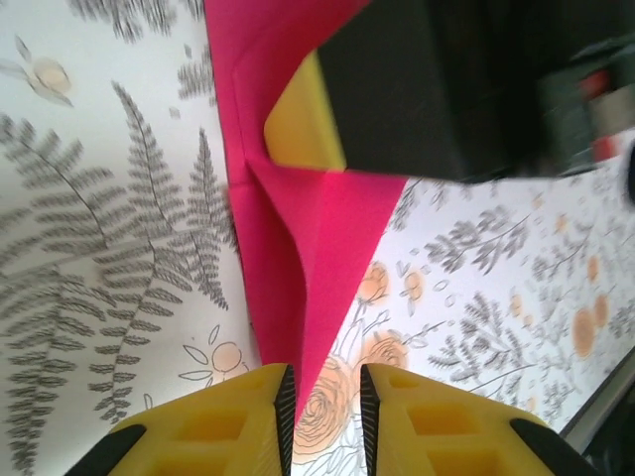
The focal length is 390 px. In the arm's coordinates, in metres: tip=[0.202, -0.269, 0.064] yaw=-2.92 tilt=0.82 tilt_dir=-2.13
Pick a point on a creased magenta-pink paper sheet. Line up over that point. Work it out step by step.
Creased magenta-pink paper sheet: pixel (310, 227)
Where the gripper would land: (237, 348)
Error right in the picture ~ 0.029 m
Error up in the picture ~ 0.044 m
Picture right, in the arm's axes = (cos(yaw), sin(yaw)) = (cos(-2.92), sin(-2.92)) = (-0.976, -0.220)
Picture up, in the arm's axes = (-sin(yaw), cos(yaw)) = (0.220, -0.976)
Move = error right * picture right + error up * picture up = 0.029 * (-0.976, -0.220) + 0.044 * (0.220, -0.976) = (-0.019, -0.049) m
Target = tip + move = (0.202, -0.269) + (-0.019, -0.049) = (0.183, -0.318) m
Length of the move = sqrt((-0.019)**2 + (-0.049)**2) = 0.053 m
Already lined up (within 0.02 m)? 0.053 >= 0.02, so no
